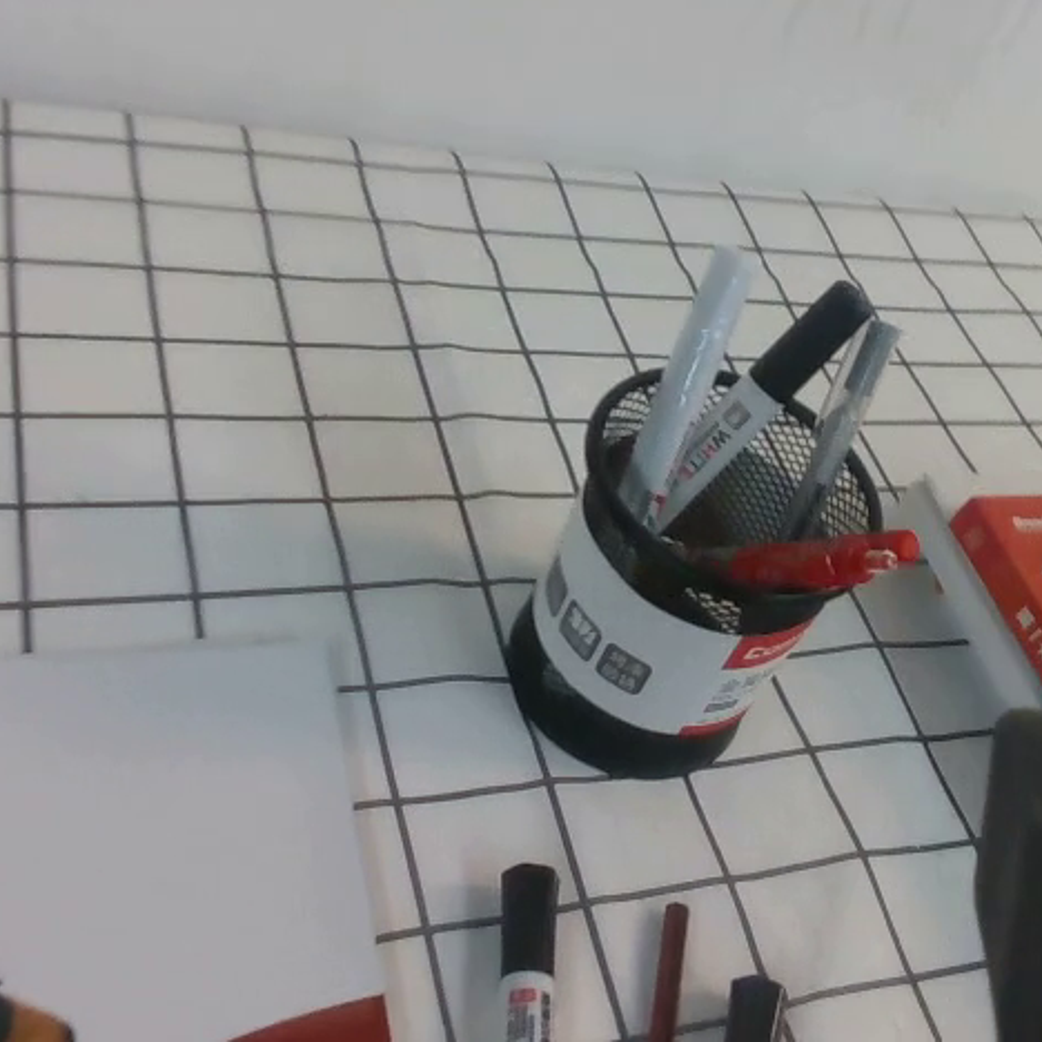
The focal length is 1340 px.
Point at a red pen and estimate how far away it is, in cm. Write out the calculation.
Pixel: (829, 562)
Opposite edges: (722, 573), (917, 554)
Size in the image = √((917 - 722)² + (573 - 554)²) = 196 px
Actual size ≈ 5.1 cm
Distance = focal length × actual size / size in the image = 1340 × 5.1 / 196 = 34.9 cm
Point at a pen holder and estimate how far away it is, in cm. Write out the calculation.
Pixel: (642, 653)
Opposite edges: (561, 535), (807, 627)
Size in the image = √((807 - 561)² + (627 - 535)²) = 263 px
Actual size ≈ 7.6 cm
Distance = focal length × actual size / size in the image = 1340 × 7.6 / 263 = 38.7 cm
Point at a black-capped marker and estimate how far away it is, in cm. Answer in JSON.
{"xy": [533, 885], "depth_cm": 37.5}
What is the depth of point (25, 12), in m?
0.535
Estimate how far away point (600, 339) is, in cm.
57.2
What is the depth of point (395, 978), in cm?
36.0
